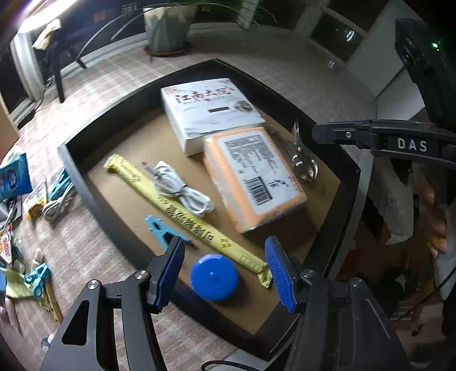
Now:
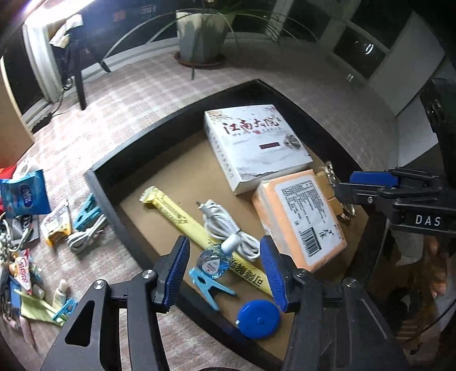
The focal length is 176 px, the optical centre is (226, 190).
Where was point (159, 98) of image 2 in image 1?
[127, 85]
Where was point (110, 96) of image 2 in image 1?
[85, 89]
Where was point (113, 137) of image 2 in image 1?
[85, 120]
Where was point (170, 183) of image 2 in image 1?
[129, 150]
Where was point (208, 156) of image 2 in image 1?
[164, 126]
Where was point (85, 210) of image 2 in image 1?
[59, 182]
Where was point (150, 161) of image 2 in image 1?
[113, 135]
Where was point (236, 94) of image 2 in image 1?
[192, 72]
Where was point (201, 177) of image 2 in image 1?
[156, 143]
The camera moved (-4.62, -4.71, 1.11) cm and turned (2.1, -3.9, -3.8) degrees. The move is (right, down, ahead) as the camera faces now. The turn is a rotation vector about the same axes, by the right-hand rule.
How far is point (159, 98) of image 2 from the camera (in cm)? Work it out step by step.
Same point in image 1: (127, 85)
Lens distortion: too large to triangulate
Depth: about 30.6 cm
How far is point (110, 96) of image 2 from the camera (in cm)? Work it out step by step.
Same point in image 1: (85, 89)
Lens distortion: too large to triangulate
Depth: about 27.6 cm
